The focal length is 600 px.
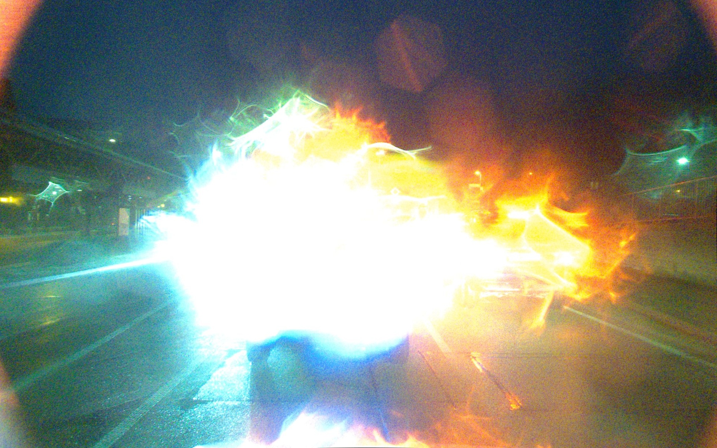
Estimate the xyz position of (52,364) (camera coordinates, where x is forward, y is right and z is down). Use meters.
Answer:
(6.45, -3.34, 1.47)

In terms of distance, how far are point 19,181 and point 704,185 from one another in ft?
60.0

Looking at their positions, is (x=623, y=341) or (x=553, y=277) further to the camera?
(x=553, y=277)

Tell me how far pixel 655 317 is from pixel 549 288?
1.67 m

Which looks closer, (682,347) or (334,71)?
(334,71)

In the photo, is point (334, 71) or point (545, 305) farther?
point (545, 305)

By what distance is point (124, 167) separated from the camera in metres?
33.1

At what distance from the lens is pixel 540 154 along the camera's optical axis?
38.3 m

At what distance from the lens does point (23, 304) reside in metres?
11.2

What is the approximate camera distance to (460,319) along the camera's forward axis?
31.7ft

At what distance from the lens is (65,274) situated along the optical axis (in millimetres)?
16252

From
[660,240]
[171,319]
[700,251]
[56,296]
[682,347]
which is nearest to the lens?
[682,347]

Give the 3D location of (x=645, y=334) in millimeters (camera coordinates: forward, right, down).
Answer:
(8580, 3995, 1546)

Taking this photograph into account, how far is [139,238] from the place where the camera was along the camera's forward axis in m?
29.5

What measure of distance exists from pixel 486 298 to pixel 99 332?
603cm

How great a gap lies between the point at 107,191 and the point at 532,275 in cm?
2027

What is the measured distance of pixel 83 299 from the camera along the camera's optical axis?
11.4 m

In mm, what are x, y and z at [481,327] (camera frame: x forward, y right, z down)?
(9394, 1832, 1594)

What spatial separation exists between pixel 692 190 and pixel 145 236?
27542 millimetres

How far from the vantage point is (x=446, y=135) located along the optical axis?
50.0 m

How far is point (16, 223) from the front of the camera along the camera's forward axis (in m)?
51.3

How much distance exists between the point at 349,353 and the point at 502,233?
16.9 feet

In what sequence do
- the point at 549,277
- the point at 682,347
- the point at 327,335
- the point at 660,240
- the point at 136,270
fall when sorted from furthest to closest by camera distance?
1. the point at 136,270
2. the point at 660,240
3. the point at 549,277
4. the point at 682,347
5. the point at 327,335
